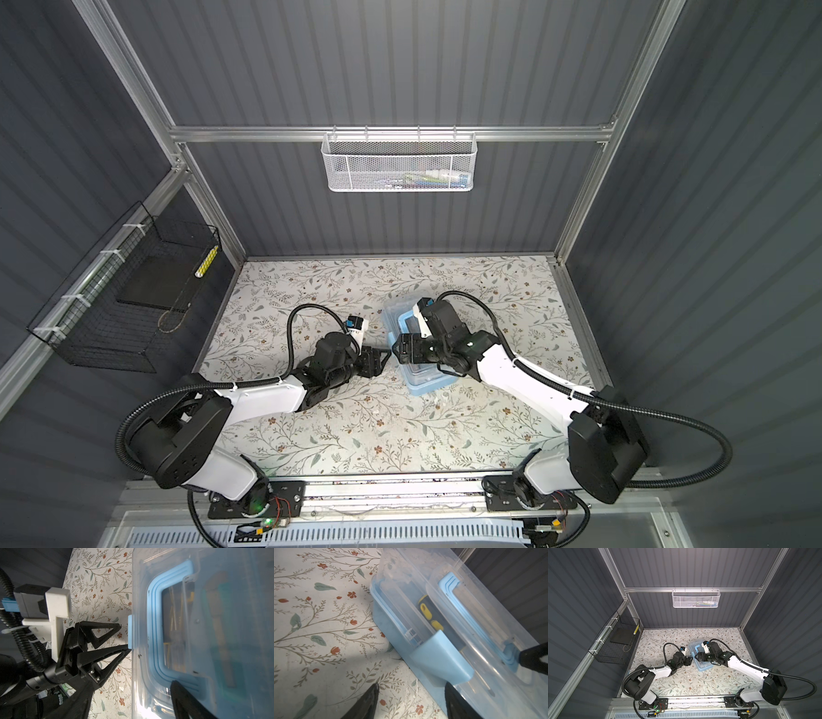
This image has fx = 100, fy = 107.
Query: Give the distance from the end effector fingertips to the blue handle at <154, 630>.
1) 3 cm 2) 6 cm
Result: 2
